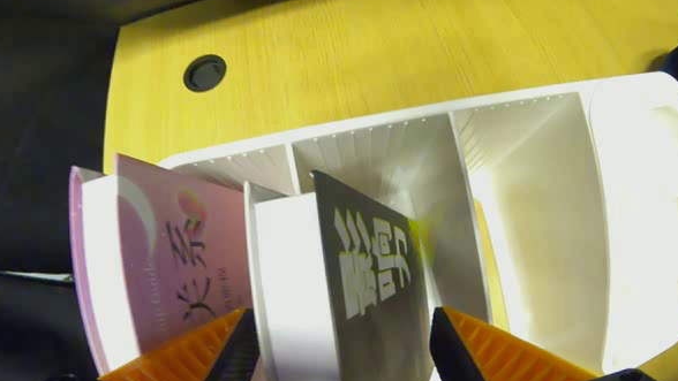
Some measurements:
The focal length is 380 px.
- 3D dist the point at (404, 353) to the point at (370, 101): 30.8 cm.
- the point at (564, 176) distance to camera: 21.7 cm.
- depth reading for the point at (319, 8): 42.3 cm.
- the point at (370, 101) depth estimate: 40.2 cm.
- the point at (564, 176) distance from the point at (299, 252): 19.6 cm.
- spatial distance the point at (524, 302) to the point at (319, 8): 45.8 cm.
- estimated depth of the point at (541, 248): 27.2 cm.
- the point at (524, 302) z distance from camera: 31.9 cm.
